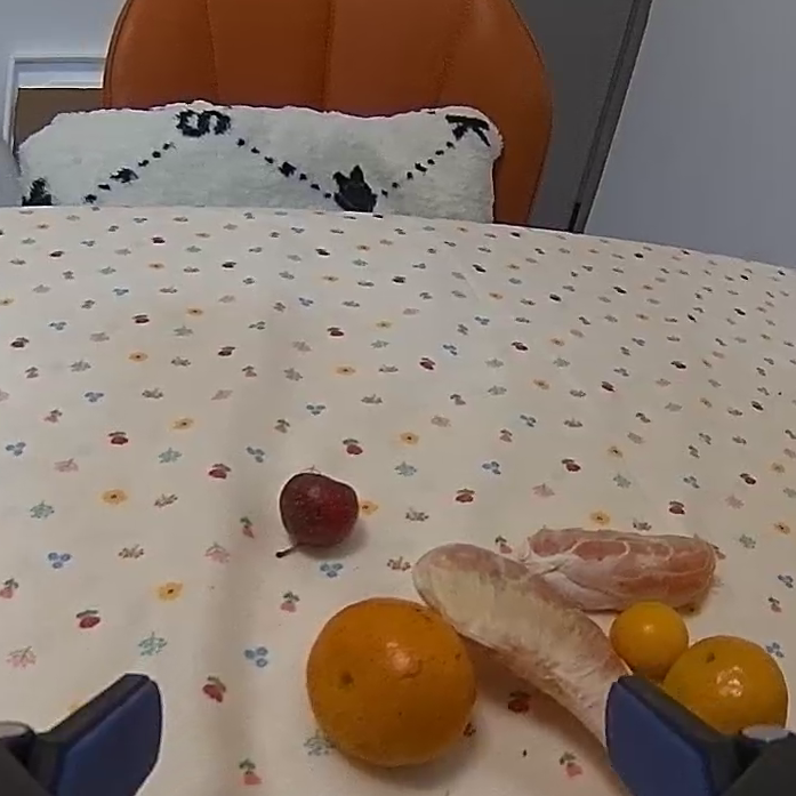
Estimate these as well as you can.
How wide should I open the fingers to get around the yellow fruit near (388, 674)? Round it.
4 centimeters
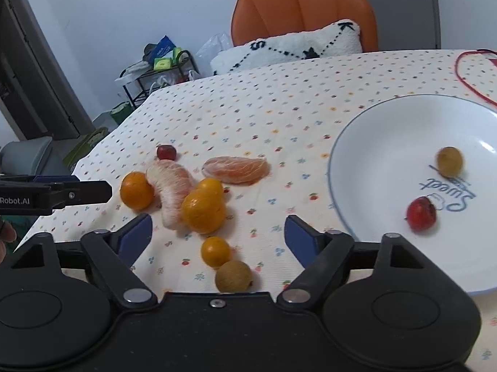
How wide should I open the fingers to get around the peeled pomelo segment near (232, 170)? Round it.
3 centimeters
